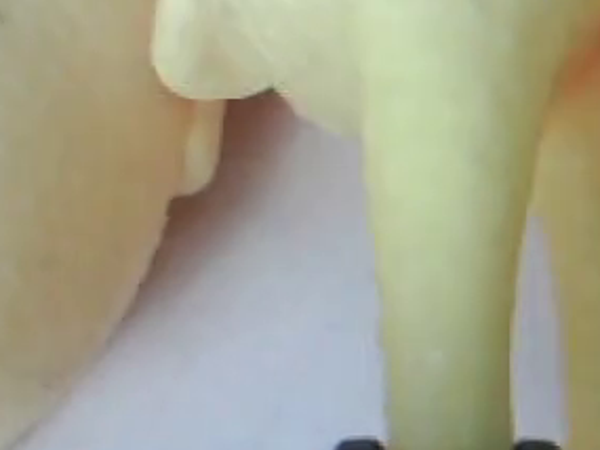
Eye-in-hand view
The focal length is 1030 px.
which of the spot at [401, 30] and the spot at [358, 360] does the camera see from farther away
the spot at [358, 360]
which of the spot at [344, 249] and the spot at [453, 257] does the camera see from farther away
the spot at [344, 249]
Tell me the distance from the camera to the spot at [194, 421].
approximately 0.212 meters
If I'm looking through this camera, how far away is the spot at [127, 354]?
approximately 0.219 meters
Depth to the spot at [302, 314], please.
approximately 0.210 meters
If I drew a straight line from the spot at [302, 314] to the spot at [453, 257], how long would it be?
approximately 0.112 meters
